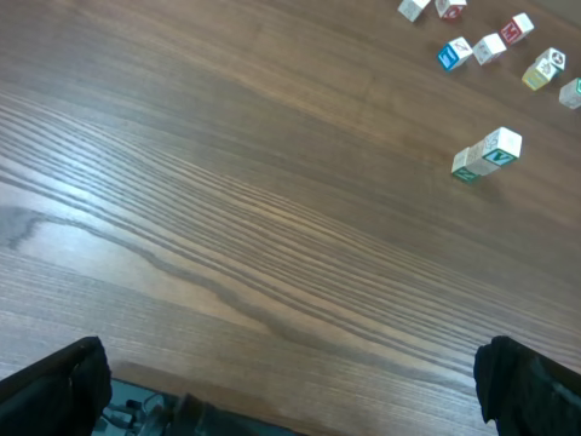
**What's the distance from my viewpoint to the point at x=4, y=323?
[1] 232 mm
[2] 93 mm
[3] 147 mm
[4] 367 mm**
4

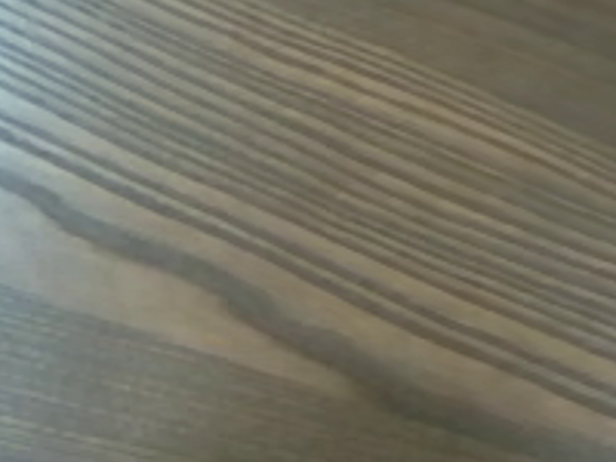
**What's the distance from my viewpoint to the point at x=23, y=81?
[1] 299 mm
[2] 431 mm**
2

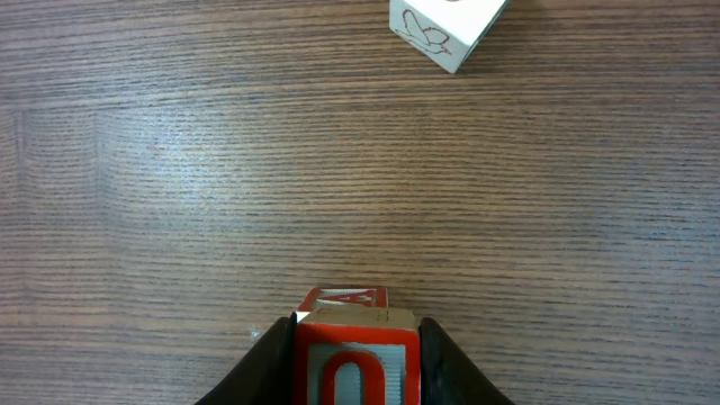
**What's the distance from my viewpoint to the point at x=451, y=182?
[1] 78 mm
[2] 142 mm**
2

